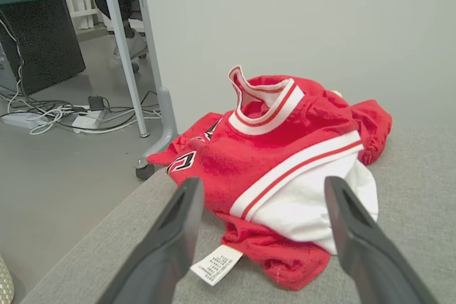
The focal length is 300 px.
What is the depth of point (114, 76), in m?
1.99
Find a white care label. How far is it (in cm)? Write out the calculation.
Position in the image: (216, 264)
Opposite edges: (201, 277), (231, 248)
Size in pixels = √((231 - 201)² + (277 - 248)²) = 42 px
Physical size ≈ 2.9 cm
Distance = focal length × physical size / size in pixels = 300 × 2.9 / 42 = 20.7 cm
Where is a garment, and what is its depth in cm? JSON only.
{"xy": [263, 151], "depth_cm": 25.2}
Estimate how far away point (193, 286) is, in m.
0.21
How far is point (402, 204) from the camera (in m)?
0.27
